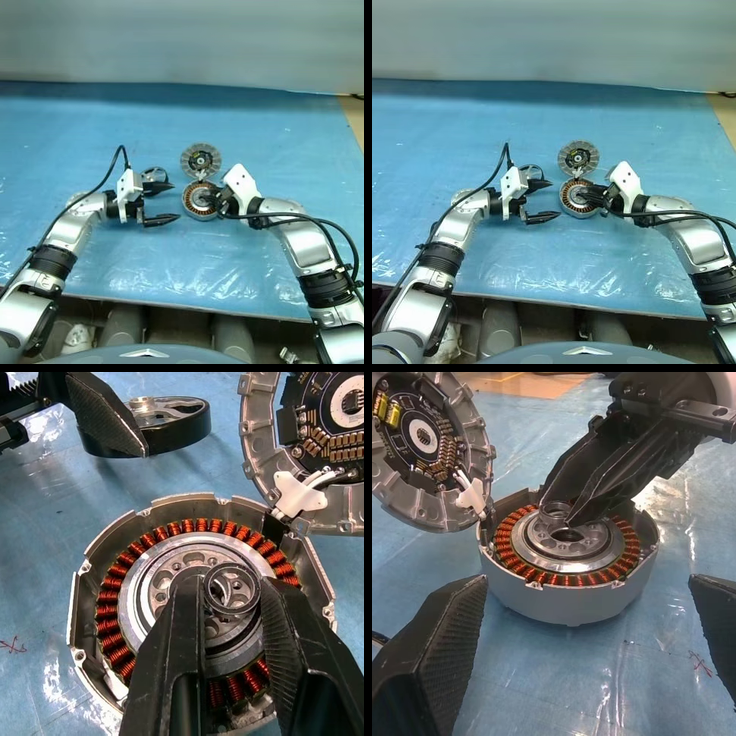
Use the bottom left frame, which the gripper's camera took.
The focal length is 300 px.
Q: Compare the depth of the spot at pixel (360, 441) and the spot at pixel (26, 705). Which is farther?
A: the spot at pixel (26, 705)
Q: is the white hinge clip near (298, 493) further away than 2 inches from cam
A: yes
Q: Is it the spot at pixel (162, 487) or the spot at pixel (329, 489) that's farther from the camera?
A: the spot at pixel (162, 487)
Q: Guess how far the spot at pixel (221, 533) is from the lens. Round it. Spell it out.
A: five inches
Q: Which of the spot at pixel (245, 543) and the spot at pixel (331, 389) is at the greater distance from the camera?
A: the spot at pixel (245, 543)
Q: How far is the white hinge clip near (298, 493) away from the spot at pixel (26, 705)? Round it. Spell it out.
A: five inches
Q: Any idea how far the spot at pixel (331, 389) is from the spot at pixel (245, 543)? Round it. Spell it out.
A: two inches
